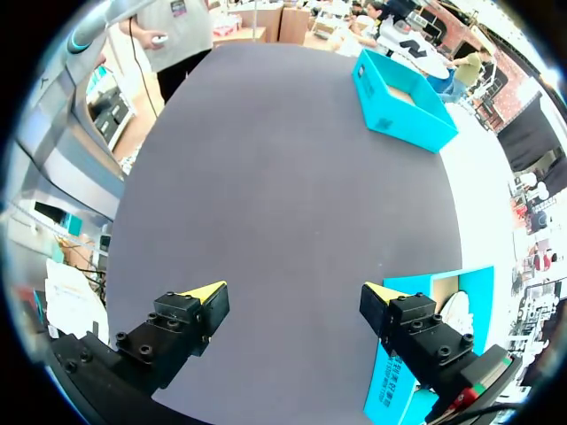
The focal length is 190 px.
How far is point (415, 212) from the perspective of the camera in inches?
16.20

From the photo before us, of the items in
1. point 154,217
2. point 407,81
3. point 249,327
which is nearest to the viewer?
point 249,327

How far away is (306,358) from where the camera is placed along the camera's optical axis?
0.284 metres

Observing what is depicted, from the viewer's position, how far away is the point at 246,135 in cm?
41.0

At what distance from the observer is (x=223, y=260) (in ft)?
1.053

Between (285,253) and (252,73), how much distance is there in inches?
24.18

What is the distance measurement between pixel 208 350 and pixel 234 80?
2.465ft

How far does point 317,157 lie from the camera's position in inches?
16.31

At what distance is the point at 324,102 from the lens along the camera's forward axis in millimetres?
485

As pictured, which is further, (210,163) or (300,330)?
(210,163)

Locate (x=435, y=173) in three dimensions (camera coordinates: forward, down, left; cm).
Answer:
(47.3, -14.6, -45.7)

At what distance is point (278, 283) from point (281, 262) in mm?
40

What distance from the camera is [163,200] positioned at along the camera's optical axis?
335mm

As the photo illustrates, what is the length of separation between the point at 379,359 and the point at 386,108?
0.595m

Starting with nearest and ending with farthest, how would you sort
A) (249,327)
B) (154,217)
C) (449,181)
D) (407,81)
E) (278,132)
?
(249,327), (154,217), (278,132), (449,181), (407,81)

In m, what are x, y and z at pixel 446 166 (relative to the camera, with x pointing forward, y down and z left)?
(0.500, -0.187, -0.554)

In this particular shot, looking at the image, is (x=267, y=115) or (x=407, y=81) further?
(x=407, y=81)

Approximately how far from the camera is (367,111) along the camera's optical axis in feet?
1.533

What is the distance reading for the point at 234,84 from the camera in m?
0.470

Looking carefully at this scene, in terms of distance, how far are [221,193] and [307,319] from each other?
0.978 ft

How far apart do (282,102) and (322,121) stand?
131mm

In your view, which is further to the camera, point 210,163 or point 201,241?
point 210,163

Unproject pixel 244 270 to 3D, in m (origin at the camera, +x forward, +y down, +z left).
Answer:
(0.321, 0.096, 0.094)
